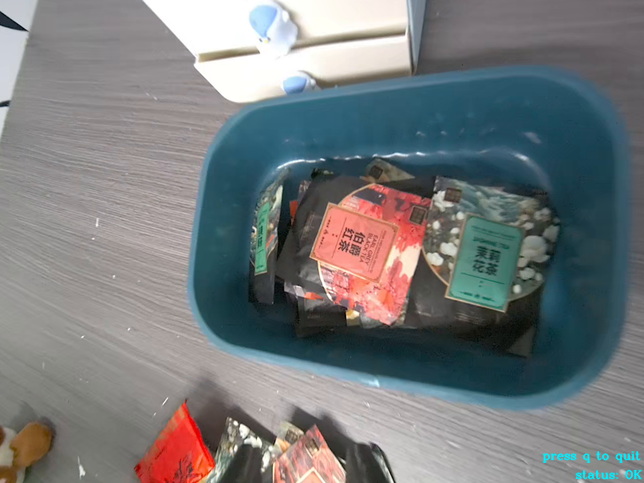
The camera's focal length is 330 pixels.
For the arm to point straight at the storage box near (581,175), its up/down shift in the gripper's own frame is 0.048 m up.
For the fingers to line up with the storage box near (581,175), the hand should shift 0.150 m right.
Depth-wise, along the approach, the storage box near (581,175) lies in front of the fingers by 0.128 m.
